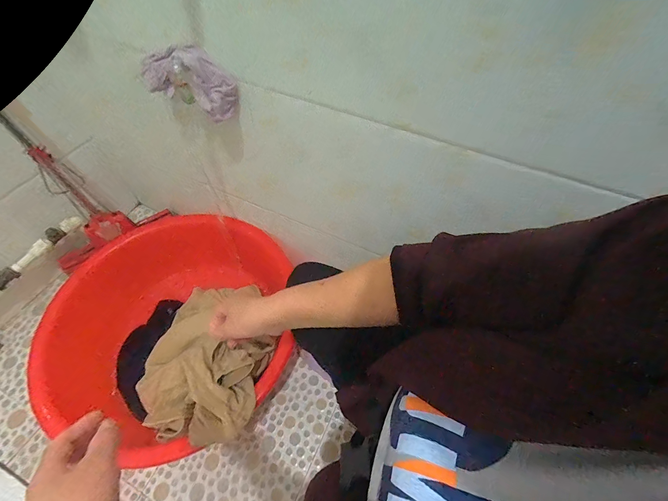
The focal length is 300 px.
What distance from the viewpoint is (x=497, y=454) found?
0.558ft

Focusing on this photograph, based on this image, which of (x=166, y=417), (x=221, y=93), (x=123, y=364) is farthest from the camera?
(x=123, y=364)

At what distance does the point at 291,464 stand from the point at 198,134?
2.383 feet

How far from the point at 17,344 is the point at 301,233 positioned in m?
0.794

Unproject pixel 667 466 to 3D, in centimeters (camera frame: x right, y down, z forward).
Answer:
(13.7, 8.9, 12.5)

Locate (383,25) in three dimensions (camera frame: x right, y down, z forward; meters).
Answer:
(0.048, -0.220, 0.296)

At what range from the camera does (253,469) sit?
2.184 feet

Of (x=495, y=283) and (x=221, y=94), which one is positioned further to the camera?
(x=221, y=94)

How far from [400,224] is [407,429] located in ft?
1.220

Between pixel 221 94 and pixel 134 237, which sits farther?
pixel 134 237

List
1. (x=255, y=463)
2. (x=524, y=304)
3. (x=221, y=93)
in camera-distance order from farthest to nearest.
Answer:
(x=255, y=463)
(x=221, y=93)
(x=524, y=304)

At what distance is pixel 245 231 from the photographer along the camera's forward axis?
82.0 cm

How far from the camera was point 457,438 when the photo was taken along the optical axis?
7.48 inches

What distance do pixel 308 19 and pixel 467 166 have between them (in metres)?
0.265

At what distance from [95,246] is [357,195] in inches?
30.58

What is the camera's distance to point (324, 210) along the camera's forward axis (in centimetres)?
61.7

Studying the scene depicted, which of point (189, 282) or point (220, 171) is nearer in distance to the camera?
point (220, 171)

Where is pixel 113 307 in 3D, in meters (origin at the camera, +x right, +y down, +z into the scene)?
(-0.549, 0.142, 0.755)

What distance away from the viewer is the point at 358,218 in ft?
1.924

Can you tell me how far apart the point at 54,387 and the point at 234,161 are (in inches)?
23.07

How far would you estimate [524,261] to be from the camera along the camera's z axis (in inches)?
10.26

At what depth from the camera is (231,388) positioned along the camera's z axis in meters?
0.578

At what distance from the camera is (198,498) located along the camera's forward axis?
63.4 cm
